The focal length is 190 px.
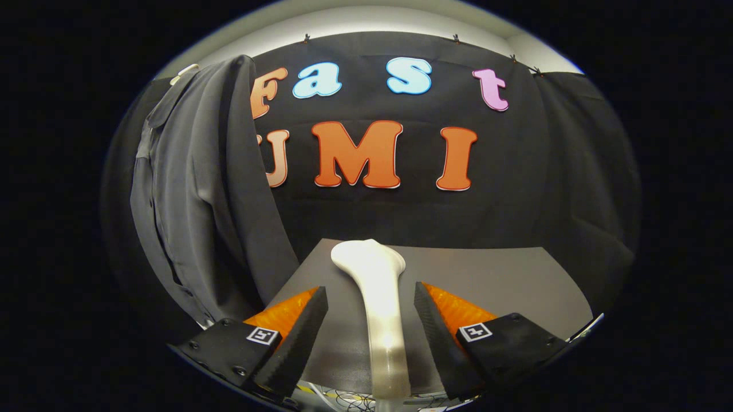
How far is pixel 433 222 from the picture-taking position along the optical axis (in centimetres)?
93.0

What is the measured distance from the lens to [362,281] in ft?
0.732

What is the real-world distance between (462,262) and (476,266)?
1.18 inches

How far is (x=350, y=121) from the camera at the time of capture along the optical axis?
0.746m

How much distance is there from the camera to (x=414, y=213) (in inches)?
36.24

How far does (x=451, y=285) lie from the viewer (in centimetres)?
26.1

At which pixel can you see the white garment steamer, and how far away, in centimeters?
(381, 309), 18.0 centimeters

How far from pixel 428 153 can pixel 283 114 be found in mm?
744

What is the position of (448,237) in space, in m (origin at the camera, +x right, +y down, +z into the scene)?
(0.416, 0.148, 0.957)

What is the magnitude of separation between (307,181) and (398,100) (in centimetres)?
62.6

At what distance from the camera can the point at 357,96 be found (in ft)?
2.268

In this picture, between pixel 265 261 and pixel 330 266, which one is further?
pixel 330 266

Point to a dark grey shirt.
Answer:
[194, 189]

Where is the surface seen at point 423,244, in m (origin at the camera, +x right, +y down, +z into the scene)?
(0.285, 0.192, 0.992)

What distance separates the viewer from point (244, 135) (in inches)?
6.69

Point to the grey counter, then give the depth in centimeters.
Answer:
(504, 280), 24.6 centimeters

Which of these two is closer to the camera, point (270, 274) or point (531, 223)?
point (270, 274)

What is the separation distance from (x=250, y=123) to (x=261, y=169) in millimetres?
76

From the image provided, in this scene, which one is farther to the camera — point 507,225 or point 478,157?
point 507,225

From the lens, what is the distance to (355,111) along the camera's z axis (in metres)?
0.725
